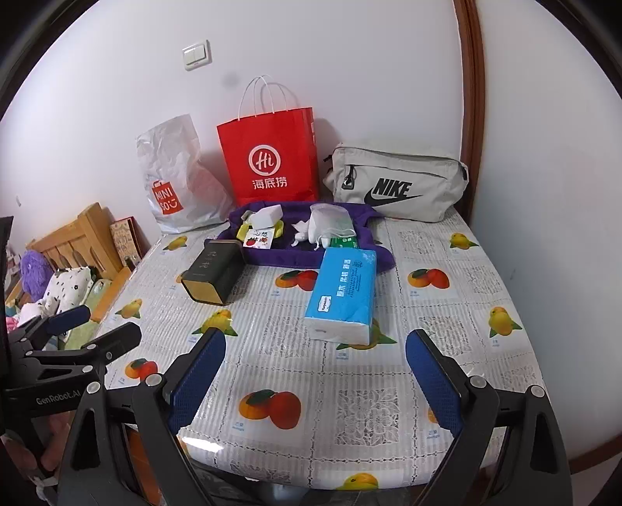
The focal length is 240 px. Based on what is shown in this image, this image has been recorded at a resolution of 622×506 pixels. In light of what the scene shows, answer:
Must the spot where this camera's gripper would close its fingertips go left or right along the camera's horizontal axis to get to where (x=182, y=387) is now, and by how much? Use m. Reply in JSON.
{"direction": "left", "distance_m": 0.050}

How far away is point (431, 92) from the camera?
1.659ft

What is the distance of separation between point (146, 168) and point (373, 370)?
2.213 ft

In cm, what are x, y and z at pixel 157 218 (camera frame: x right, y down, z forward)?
(-48.7, -14.1, 60.9)

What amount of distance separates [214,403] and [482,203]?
2.766 ft

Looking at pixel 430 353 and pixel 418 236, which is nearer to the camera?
pixel 430 353

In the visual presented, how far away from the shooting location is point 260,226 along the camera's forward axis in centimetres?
50.9

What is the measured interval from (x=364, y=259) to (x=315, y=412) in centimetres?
24.2

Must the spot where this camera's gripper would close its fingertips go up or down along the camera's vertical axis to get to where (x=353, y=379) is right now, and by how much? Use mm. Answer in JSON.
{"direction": "down", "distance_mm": 115}

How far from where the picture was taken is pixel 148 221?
2.636ft

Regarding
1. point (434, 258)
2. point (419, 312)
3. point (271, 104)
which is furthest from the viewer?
point (271, 104)

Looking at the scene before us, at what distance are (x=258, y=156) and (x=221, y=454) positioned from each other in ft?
2.005

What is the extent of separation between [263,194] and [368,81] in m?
0.443

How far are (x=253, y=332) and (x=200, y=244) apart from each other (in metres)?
0.334

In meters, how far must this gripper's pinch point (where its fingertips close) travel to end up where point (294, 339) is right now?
0.233

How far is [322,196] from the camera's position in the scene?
0.699 metres

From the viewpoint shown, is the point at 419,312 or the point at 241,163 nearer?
the point at 419,312

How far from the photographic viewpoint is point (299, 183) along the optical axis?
1.928 feet

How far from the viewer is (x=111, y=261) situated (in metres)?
0.800

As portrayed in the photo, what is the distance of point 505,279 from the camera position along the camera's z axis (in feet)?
1.713

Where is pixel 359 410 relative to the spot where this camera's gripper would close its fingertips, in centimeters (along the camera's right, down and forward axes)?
(5.3, 14.3, 12.6)

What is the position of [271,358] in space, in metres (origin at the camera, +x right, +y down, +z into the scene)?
(-0.065, 0.135, 0.324)

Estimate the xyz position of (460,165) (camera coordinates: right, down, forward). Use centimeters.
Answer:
(38.5, -26.5, 51.5)

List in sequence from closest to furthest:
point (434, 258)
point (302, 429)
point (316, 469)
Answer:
point (316, 469) < point (302, 429) < point (434, 258)

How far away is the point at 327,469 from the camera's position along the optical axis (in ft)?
0.654

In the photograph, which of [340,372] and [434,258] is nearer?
[340,372]

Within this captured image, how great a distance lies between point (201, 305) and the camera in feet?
1.371
